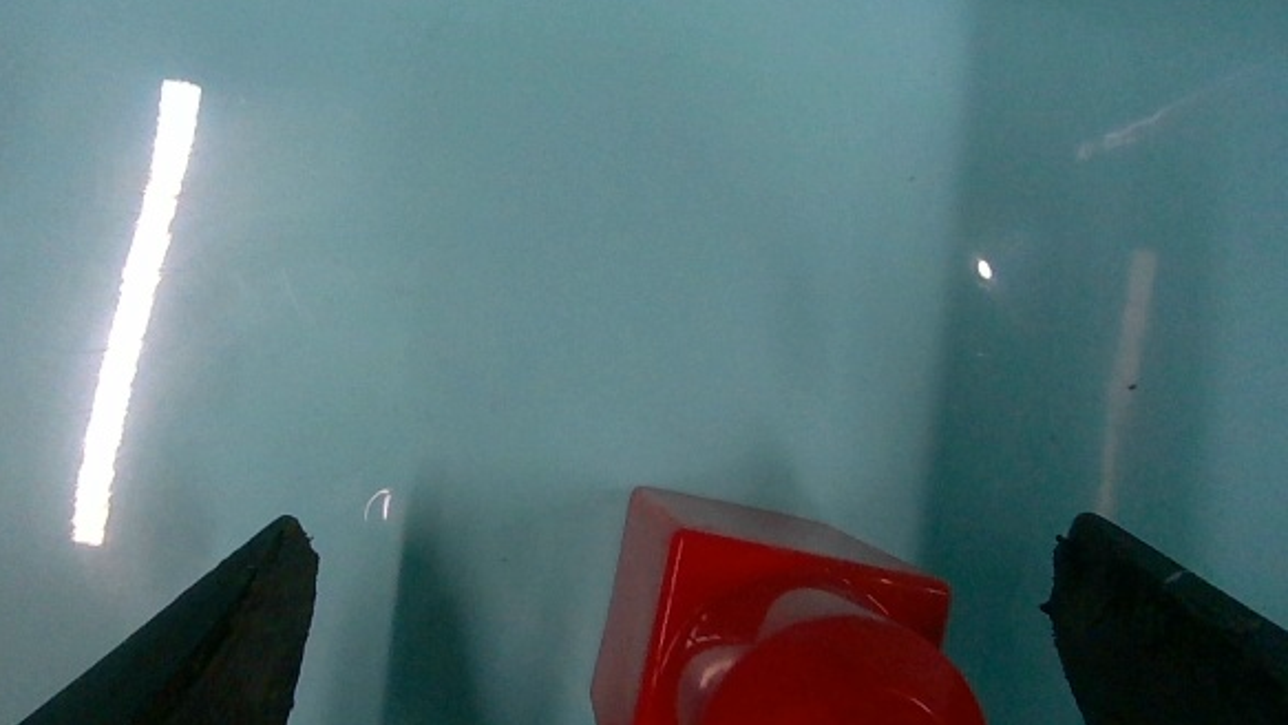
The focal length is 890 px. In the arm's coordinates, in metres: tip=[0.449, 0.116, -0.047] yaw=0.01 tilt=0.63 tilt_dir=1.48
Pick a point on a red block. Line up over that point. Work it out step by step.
Red block: at (792, 704)
Where the gripper would land: (670, 526)
Gap right in the image ~ 0.006 m
Gap up in the image ~ -0.010 m
Image right, in the arm's axes = (cos(yaw), sin(yaw)) = (cos(0.01), sin(0.01)) = (1.000, 0.010)
Image up, in the arm's axes = (-sin(yaw), cos(yaw)) = (-0.010, 1.000)
Move = gap right * image right + gap up * image up = 0.006 * (1.000, 0.010) + (-0.010) * (-0.010, 1.000) = (0.006, -0.010) m
New position = tip + move = (0.449, 0.116) + (0.006, -0.010) = (0.455, 0.106) m
Length of the move = sqrt(0.006**2 + (-0.010)**2) = 0.012 m
Lined up to begin with (within 0.02 m)? 0.012 < 0.02, so yes
